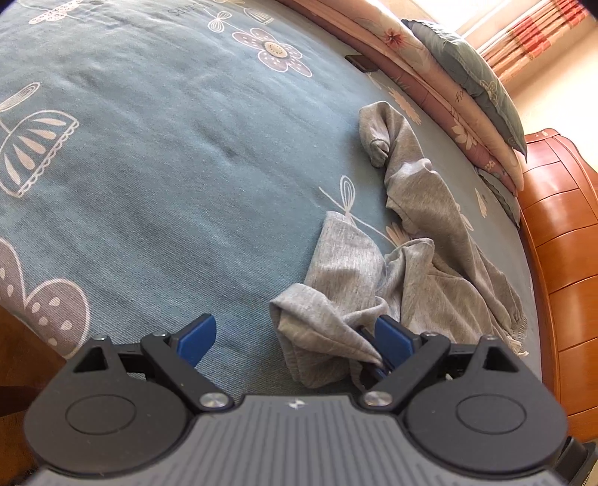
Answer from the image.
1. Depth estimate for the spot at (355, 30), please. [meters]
Approximately 0.692 meters
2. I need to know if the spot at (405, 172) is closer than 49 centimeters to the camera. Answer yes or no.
Yes
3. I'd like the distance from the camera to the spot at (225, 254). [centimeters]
Approximately 22.4 centimeters
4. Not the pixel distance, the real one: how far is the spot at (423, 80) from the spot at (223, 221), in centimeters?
Approximately 94.2 centimeters
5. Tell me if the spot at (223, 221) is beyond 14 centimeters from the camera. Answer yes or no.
Yes
